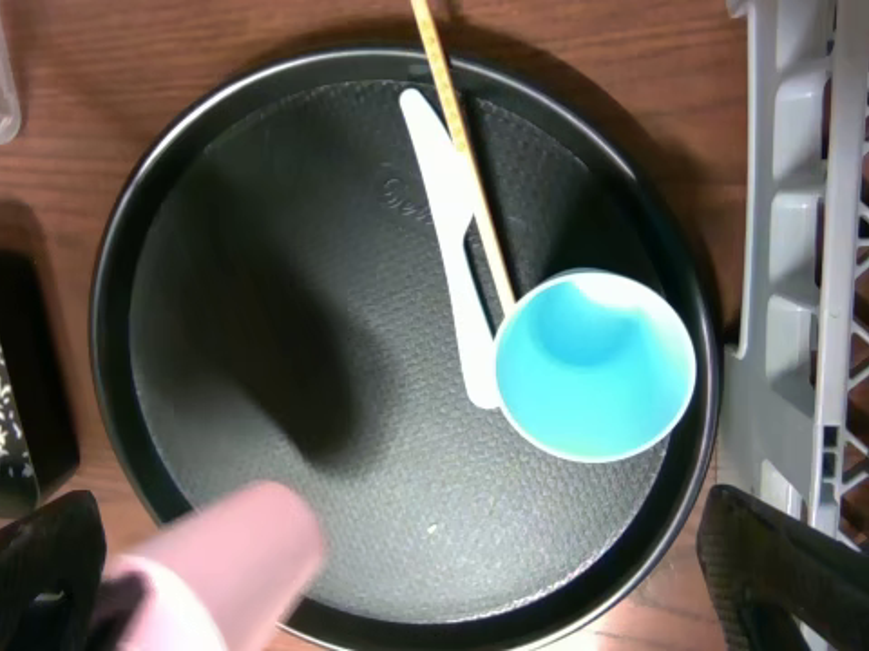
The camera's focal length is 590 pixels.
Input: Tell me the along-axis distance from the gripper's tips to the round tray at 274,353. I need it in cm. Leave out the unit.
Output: 24.5
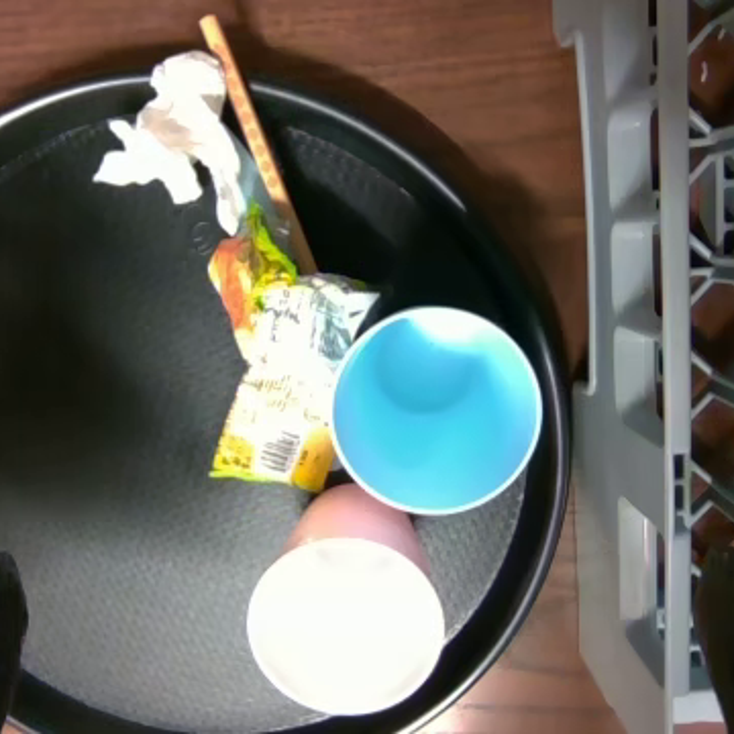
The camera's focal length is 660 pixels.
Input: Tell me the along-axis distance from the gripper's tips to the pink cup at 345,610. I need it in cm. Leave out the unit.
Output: 12.2
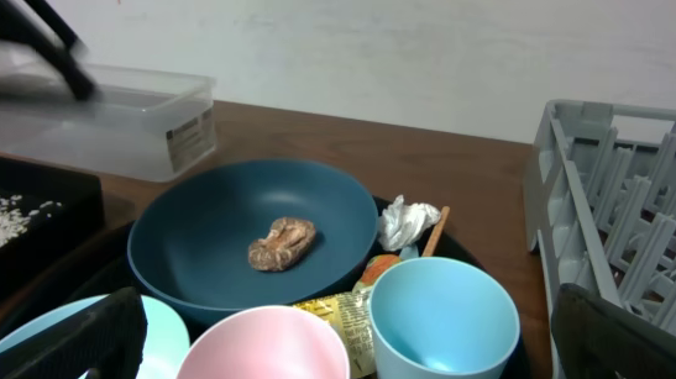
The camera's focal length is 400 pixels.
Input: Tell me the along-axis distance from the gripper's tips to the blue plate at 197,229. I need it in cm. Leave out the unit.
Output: 24.9
